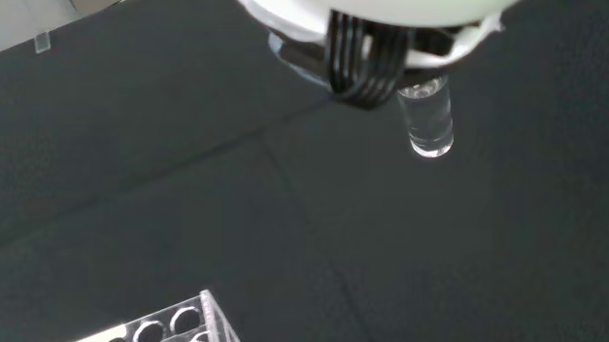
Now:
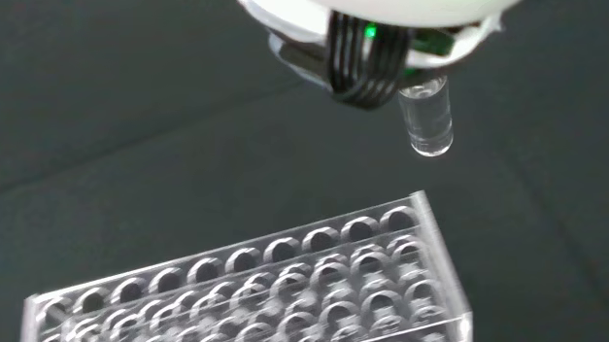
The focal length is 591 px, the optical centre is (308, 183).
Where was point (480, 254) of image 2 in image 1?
[286, 337]
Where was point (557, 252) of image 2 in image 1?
[352, 328]
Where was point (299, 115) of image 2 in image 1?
[134, 214]
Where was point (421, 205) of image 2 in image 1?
[208, 303]
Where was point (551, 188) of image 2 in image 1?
[350, 268]
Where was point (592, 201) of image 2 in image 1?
[383, 277]
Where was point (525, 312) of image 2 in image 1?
out of view
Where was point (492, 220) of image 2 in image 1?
[299, 303]
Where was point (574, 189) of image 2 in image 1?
[370, 267]
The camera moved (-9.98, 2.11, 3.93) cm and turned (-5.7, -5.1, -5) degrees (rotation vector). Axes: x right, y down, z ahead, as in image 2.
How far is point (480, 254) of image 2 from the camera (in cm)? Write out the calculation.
Match in image 1: (286, 337)
Lens distortion: small
Without the rotation = (286, 337) rotated by (5.7, 5.1, 5) degrees = (328, 275)
Parallax in x = 328 - 480 = -152 px
Pixels from centre = 328 - 308 = 20 px
Depth = (focal length * move right - pixels from centre * move ahead) / parallax = (591 * (-9.98) - 20 * 3.93) / (-152) = (-5898.18 - 78.6) / (-152) = -5976.78 / (-152) = 39.3 cm
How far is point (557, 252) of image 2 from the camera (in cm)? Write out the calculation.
Match in image 1: (352, 328)
Lens distortion: small
Without the rotation = (352, 328) rotated by (5.7, 5.1, 5) degrees = (394, 274)
Parallax in x = 394 - 557 = -163 px
Pixels from centre = 394 - 308 = 86 px
Depth = (focal length * move right - pixels from centre * move ahead) / parallax = (591 * (-9.98) - 86 * 3.93) / (-163) = (-5898.18 - 337.98) / (-163) = -6236.16 / (-163) = 38.3 cm
